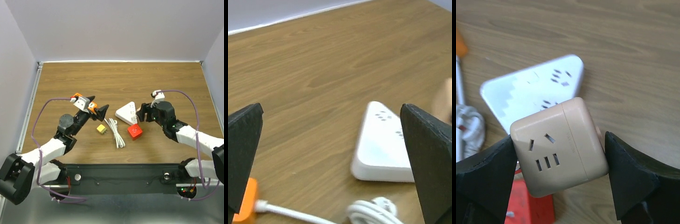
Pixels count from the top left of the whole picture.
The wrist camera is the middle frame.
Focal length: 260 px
### Is the orange socket block @ (245, 214) left or right of the robot hand?
1. right 2. left
2

### Looking at the image, how far left or right of the fingertips is the strip @ (382, 139)?
1. right: 62 millimeters 2. left: 62 millimeters
1

### What is the remaining forward travel for the fingers to reach the strip @ (382, 139)?
1. 37 millimeters 2. 157 millimeters 3. 18 millimeters 4. 76 millimeters
4

### Checking: how far is the orange socket block @ (245, 214) from my camera right now?
1. 271 millimeters 2. 193 millimeters
1

